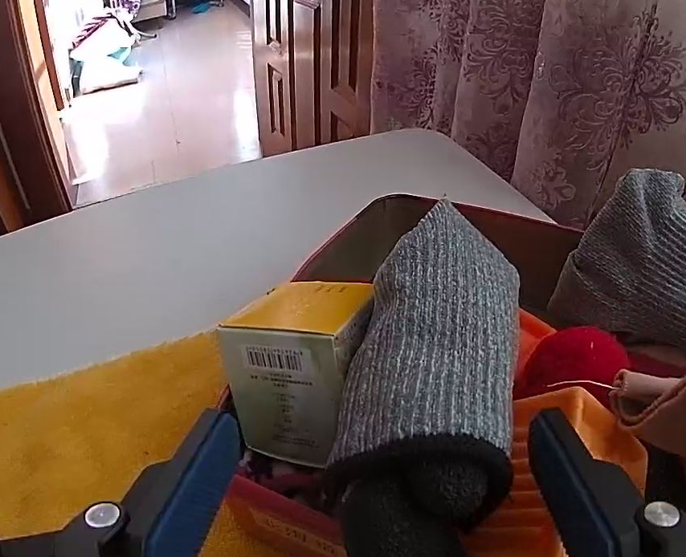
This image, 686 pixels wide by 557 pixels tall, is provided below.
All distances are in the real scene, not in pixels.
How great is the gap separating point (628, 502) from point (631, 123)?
1.072 ft

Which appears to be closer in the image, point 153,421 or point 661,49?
point 153,421

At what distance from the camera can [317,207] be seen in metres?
0.363

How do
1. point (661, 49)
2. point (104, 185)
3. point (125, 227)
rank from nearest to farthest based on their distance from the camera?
point (661, 49), point (125, 227), point (104, 185)

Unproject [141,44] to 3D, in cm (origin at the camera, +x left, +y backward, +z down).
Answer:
(157.7, -326.2, -179.0)

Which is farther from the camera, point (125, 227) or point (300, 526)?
point (125, 227)

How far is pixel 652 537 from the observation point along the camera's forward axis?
61 millimetres

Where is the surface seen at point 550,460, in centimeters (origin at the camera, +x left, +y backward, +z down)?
(-4.4, -9.4, 3.9)

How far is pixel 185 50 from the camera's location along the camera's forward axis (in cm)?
303.1

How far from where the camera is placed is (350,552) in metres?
0.103

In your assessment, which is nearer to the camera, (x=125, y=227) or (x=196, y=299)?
(x=196, y=299)

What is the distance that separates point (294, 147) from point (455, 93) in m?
0.964

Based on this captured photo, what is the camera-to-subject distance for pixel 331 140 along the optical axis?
3.685 feet

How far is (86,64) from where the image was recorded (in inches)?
98.51

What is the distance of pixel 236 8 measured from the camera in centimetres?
394.4

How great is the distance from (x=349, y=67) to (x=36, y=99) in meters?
1.028

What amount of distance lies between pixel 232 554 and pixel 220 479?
0.099m

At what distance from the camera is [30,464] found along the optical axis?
19.7 cm

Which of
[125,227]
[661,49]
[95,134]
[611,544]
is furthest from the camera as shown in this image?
[95,134]

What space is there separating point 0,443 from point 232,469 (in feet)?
0.617

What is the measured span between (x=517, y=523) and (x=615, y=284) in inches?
4.51

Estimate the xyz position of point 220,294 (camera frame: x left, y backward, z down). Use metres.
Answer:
(0.075, -0.294, 0.009)

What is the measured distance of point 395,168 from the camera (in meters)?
0.405
